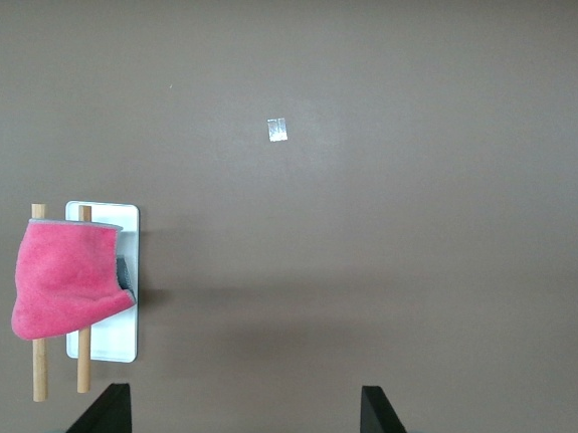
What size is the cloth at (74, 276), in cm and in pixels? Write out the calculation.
Actual size ≈ 13.0 cm
Edge pixels: (72, 331), (78, 221)
Size in pixels = √((78 − 72)² + (331 − 221)²) = 110 px
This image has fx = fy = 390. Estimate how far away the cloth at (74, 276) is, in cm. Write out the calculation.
Distance from the camera = focal length × actual size / size in pixels = 390 × 13.0 / 110 = 46.1 cm
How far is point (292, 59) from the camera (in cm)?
53.7
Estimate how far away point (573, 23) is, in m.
0.524
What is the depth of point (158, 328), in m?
0.590
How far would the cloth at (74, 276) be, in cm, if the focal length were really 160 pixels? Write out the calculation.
Distance from the camera = focal length × actual size / size in pixels = 160 × 13.0 / 110 = 18.9 cm
